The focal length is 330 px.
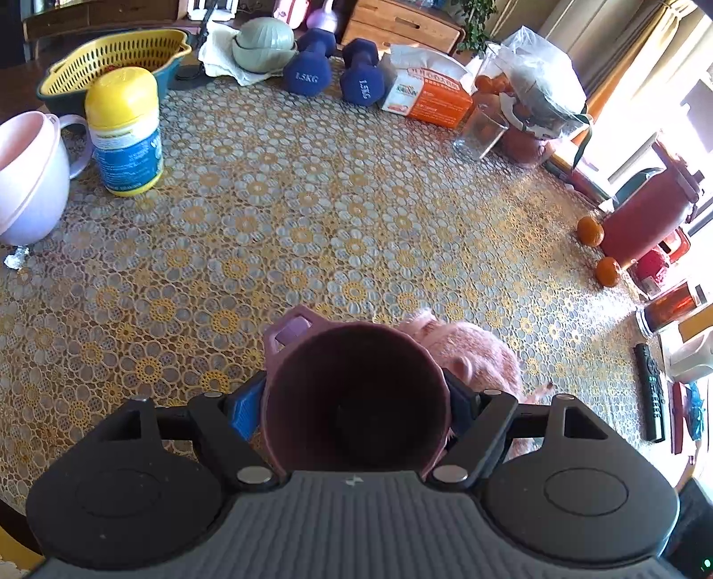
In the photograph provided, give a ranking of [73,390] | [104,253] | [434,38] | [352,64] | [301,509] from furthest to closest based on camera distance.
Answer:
[434,38], [352,64], [104,253], [73,390], [301,509]

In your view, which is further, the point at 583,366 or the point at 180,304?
the point at 583,366

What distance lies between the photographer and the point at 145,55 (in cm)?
28.7

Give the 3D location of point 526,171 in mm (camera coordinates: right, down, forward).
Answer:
(309, -224, 507)

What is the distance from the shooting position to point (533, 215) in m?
0.44

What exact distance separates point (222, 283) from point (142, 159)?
0.13 m

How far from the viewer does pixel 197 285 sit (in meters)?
0.24

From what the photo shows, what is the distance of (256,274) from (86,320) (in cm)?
14.5

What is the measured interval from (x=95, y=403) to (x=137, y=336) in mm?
60

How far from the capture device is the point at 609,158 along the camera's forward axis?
1.27m

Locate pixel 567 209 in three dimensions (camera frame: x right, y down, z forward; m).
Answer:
(0.394, -0.161, 0.504)

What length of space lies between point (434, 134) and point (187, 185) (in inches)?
14.04

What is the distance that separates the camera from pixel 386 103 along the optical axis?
0.42 meters

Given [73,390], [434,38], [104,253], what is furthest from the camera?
[434,38]

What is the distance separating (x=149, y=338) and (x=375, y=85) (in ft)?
1.34

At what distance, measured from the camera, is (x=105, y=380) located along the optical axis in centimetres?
18.2

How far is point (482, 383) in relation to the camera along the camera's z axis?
0.549 ft

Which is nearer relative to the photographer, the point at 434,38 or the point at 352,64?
the point at 352,64

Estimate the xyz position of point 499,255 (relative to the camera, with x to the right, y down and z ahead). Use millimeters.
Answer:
(173, -48, 365)

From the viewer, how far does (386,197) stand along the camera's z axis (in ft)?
1.13

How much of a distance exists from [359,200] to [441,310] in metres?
0.14

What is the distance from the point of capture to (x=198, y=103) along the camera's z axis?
0.33 metres

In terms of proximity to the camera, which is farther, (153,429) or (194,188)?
(194,188)
